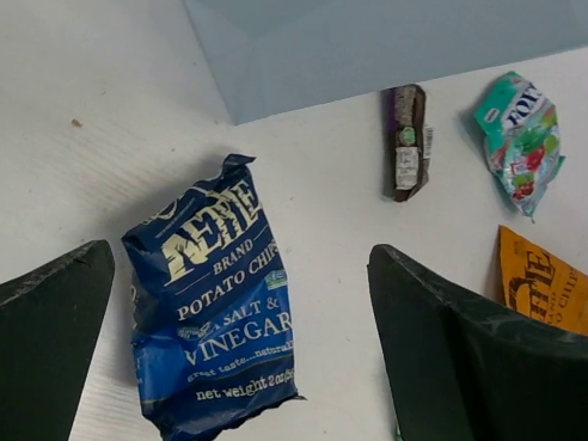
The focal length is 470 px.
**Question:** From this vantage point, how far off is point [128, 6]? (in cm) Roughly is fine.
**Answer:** Roughly 32 centimeters.

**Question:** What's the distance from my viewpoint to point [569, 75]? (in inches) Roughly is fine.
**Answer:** Roughly 27 inches.

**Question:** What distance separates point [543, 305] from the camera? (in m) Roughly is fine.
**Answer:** Roughly 0.59 meters.

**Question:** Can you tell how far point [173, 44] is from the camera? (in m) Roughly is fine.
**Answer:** Roughly 0.34 meters.

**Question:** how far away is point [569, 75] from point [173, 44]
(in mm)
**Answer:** Roughly 600 millimeters.

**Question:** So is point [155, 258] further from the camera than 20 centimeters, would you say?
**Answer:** Yep.

